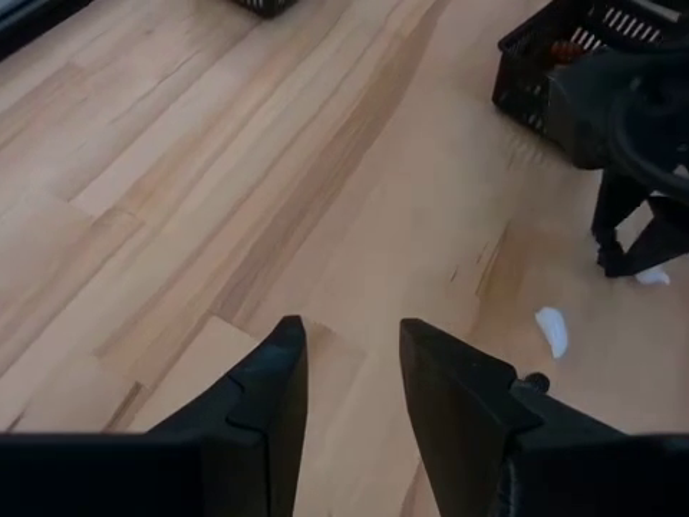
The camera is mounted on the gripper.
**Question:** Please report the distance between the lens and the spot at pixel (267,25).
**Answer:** Around 40.7cm.

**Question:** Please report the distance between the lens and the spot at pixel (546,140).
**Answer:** Around 37.9cm.

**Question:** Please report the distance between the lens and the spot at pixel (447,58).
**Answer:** Around 41.8cm.

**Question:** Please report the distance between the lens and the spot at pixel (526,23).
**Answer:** Around 37.1cm.

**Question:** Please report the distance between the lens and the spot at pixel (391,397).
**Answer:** Around 25.2cm.

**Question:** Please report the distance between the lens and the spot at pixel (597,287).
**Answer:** Around 31.0cm.

